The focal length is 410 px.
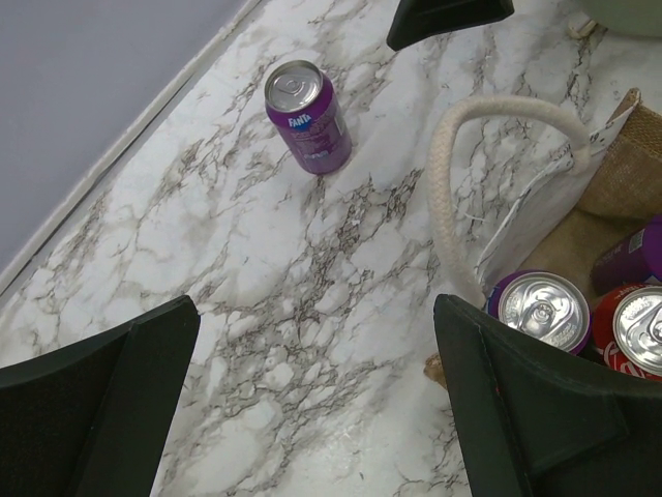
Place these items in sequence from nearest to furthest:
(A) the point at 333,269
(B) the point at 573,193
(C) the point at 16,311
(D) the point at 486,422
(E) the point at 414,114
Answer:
1. (D) the point at 486,422
2. (B) the point at 573,193
3. (A) the point at 333,269
4. (E) the point at 414,114
5. (C) the point at 16,311

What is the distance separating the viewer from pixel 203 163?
499mm

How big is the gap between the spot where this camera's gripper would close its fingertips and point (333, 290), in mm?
266

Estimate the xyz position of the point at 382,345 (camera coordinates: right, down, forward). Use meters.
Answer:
(0.045, 0.087, 0.388)

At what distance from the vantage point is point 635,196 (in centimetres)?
29.9

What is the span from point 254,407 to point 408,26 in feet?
1.154

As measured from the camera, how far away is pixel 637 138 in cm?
25.9

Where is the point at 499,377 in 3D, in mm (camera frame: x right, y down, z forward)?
(38, 29, 94)

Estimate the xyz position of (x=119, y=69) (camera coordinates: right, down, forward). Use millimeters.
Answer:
(-268, -228, 498)

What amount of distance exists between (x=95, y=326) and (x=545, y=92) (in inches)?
22.14

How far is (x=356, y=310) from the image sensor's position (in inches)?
15.87

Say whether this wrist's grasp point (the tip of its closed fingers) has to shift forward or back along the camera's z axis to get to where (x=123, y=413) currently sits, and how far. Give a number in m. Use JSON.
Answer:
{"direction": "back", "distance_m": 0.052}

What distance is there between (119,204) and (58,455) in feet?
1.648

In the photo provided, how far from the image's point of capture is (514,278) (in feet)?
0.891

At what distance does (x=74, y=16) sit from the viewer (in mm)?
433

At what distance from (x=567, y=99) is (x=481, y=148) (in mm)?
100

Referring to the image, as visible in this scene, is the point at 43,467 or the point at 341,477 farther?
the point at 341,477

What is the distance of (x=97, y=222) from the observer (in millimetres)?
513

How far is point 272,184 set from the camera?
0.467 meters

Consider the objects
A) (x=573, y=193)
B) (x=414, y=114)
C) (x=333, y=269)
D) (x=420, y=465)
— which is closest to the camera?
(x=573, y=193)

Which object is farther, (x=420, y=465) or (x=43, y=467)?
(x=420, y=465)

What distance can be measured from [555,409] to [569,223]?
36.0 centimetres

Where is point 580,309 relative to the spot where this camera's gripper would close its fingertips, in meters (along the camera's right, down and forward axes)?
(0.163, 0.016, 0.105)

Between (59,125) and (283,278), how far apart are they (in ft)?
1.097

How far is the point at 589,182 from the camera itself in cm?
32.3

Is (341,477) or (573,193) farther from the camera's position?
(341,477)

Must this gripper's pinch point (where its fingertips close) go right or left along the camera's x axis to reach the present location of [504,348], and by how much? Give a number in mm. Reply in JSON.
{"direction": "right", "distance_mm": 46}
